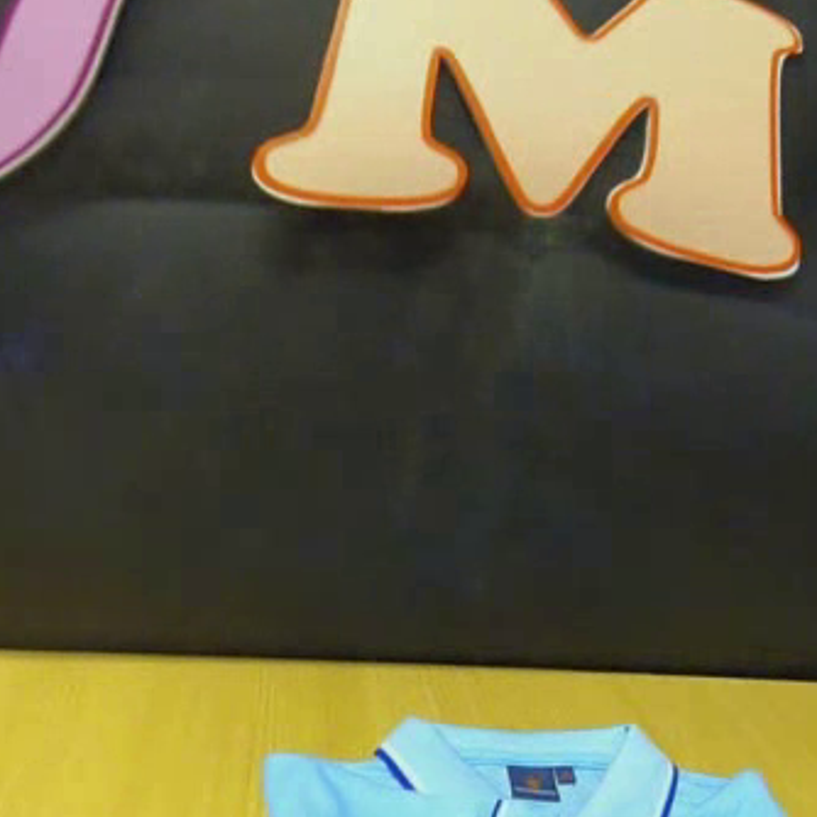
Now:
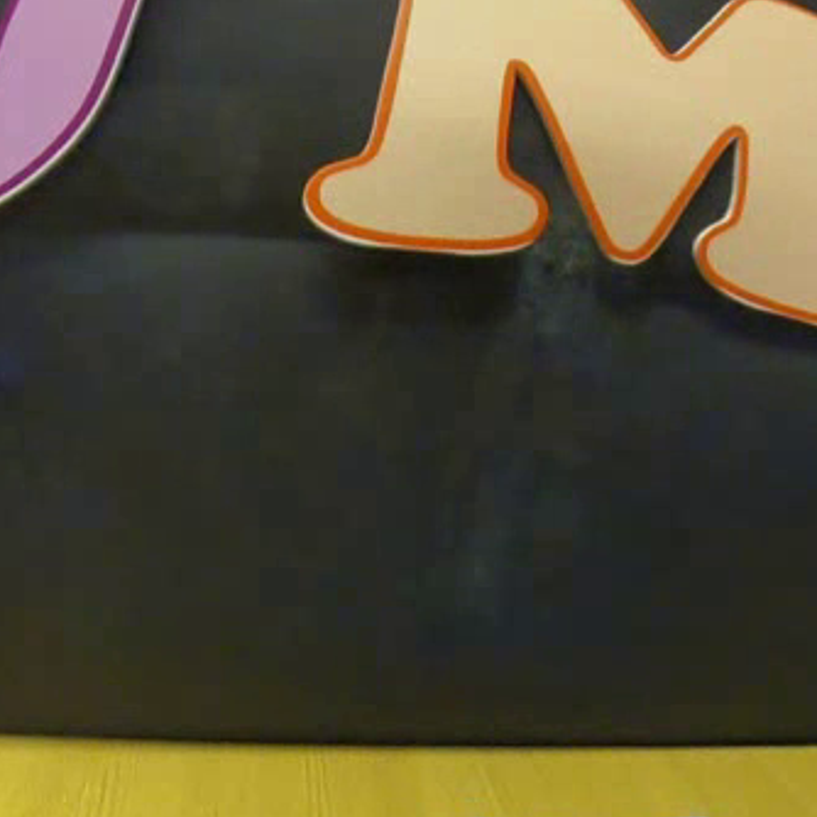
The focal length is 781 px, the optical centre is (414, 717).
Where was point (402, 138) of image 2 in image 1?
[338, 114]
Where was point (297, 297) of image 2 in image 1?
[251, 251]
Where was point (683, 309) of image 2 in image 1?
[601, 258]
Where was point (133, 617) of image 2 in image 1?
[106, 536]
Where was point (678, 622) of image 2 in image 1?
[611, 547]
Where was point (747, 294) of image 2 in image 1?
[660, 243]
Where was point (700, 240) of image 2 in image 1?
[612, 196]
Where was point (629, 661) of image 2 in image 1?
[565, 584]
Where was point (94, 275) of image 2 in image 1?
[79, 237]
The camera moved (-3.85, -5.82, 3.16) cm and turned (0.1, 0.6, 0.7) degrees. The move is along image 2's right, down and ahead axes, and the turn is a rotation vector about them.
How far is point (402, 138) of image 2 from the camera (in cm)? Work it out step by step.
Match in image 1: (338, 114)
Lens distortion: too large to triangulate
Estimated depth ≈ 25.8 cm
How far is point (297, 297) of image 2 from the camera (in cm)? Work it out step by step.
Match in image 1: (251, 251)
Lens distortion: too large to triangulate
Estimated depth ≈ 30.1 cm
